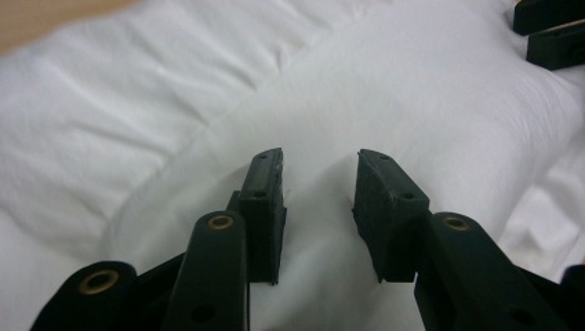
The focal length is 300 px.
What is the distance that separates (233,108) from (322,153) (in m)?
0.062

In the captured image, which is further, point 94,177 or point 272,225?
point 94,177

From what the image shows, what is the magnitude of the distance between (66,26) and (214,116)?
12.6cm

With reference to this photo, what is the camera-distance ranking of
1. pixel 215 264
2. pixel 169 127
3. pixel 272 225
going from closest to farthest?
pixel 215 264 → pixel 272 225 → pixel 169 127

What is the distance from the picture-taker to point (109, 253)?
0.140 m

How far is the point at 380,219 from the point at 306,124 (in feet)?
0.379

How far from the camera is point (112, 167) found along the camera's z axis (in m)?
0.158

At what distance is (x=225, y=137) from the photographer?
177 millimetres

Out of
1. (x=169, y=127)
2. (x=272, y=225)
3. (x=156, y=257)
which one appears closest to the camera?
(x=272, y=225)

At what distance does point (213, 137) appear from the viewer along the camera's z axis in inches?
6.93

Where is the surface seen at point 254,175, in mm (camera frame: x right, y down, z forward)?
(-12, 3, 94)

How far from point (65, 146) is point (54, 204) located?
33 mm

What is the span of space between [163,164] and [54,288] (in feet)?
0.237

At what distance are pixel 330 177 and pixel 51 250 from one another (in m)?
0.142

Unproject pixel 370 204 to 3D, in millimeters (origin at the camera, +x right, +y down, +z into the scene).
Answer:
(24, 12, 92)

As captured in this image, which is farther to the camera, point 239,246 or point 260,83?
point 260,83

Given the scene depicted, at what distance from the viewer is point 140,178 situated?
15.8cm

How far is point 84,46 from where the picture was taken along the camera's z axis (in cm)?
19.7

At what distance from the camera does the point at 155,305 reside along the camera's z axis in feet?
0.209

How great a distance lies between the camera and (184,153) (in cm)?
16.9

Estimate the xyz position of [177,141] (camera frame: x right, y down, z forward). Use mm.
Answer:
(-66, -14, 172)

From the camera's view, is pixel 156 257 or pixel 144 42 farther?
pixel 144 42

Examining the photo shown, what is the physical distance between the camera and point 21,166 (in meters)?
0.153
